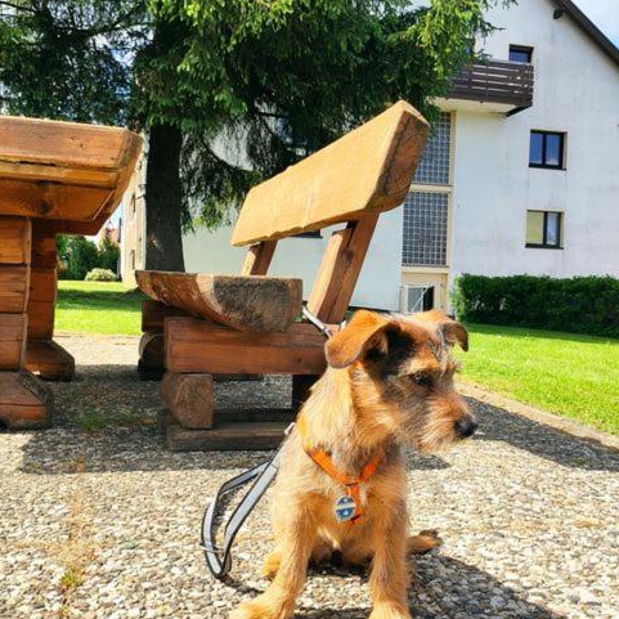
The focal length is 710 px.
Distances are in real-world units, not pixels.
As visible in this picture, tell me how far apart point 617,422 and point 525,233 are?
64.2ft

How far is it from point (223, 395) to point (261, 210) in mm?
1621

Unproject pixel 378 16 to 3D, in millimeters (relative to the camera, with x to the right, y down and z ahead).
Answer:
(1417, -5959, 14481)

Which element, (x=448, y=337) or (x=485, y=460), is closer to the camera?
(x=448, y=337)

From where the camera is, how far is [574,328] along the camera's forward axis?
18.7 metres

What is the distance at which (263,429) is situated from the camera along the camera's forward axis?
14.1 ft

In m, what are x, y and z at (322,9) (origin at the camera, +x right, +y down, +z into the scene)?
(0.22, -5.10, 12.18)

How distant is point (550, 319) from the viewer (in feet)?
63.5

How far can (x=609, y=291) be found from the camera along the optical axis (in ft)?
58.4

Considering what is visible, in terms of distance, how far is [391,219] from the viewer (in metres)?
22.2

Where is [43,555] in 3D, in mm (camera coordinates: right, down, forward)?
(-963, 890, 2579)

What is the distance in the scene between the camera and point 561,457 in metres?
4.25

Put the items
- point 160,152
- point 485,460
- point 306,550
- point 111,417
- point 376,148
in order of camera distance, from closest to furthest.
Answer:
1. point 306,550
2. point 376,148
3. point 485,460
4. point 111,417
5. point 160,152

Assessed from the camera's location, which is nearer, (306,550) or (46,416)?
(306,550)

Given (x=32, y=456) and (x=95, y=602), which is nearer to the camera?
(x=95, y=602)

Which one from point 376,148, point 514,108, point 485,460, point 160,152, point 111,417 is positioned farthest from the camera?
point 514,108

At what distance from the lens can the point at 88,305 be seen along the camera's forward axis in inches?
633

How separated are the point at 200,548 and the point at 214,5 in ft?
34.9

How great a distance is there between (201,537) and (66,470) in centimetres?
144

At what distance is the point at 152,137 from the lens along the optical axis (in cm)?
1517

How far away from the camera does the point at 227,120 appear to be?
14.5 m

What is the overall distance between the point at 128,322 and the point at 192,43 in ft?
15.9

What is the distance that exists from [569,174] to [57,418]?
2260 centimetres
